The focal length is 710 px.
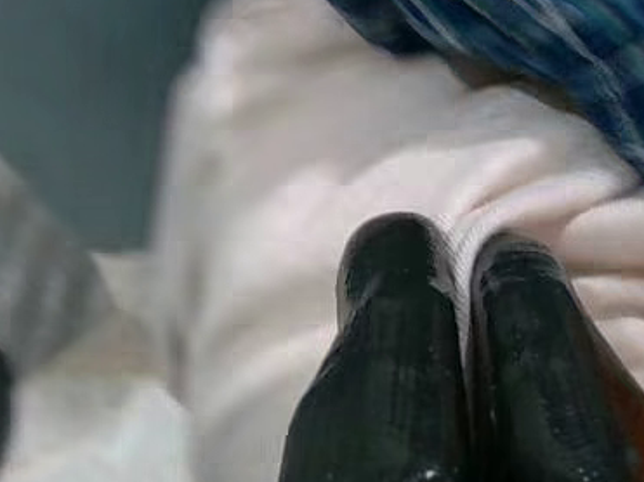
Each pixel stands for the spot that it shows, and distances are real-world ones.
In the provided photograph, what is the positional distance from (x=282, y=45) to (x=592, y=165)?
4.43 inches

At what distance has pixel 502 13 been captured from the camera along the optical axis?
0.130 meters

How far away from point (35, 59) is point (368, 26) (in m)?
0.137

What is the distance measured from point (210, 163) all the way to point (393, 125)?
0.213 ft

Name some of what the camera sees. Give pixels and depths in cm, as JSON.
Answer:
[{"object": "white cloth", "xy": [627, 267], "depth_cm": 12.2}]

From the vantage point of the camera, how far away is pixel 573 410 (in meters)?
0.059

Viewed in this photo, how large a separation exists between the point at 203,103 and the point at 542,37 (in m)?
0.117

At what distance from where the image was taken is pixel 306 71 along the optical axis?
197 millimetres

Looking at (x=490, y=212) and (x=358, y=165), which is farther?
(x=358, y=165)

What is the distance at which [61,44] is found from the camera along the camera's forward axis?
10.24 inches

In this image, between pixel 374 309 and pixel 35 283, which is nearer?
pixel 374 309

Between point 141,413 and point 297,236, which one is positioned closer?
point 297,236

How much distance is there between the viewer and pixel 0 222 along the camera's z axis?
91.8 centimetres

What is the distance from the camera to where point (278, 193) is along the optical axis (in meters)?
0.165

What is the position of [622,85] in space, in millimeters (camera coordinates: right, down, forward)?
(55, -29, 123)

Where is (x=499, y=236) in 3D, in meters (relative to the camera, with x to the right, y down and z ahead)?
(0.028, -0.001, 0.108)

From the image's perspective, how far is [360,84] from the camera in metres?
0.179

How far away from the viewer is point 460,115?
0.147 meters
